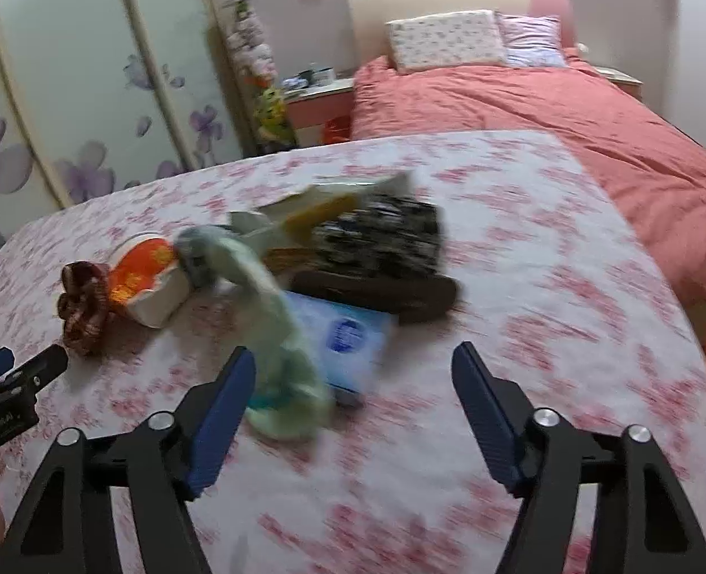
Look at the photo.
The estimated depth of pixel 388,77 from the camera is 5.1 feet.
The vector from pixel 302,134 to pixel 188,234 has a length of 6.3 feet.
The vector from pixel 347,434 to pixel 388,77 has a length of 5.9 feet.
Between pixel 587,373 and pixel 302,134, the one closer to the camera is pixel 587,373.
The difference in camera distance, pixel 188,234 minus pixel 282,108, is -5.7 feet.
